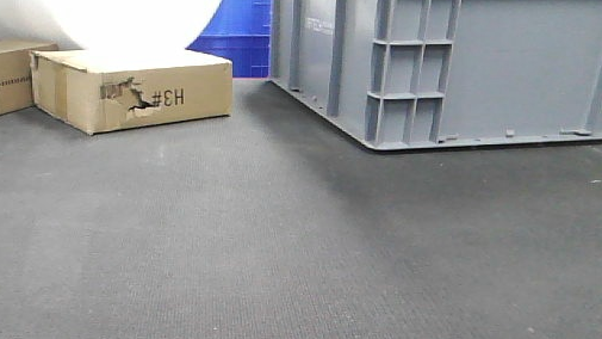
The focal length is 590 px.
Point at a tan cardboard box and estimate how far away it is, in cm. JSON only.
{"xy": [99, 93], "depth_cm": 81.6}
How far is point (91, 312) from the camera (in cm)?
40.8
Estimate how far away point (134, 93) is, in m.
0.84
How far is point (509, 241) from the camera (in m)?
0.51
